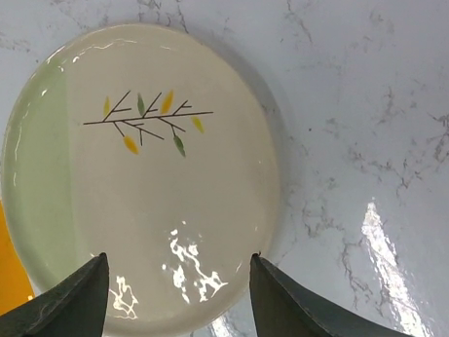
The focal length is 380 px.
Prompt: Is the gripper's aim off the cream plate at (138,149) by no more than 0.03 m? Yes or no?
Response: No

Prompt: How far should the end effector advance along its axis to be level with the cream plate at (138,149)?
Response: 0.121 m

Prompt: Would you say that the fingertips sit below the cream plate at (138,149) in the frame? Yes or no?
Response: Yes

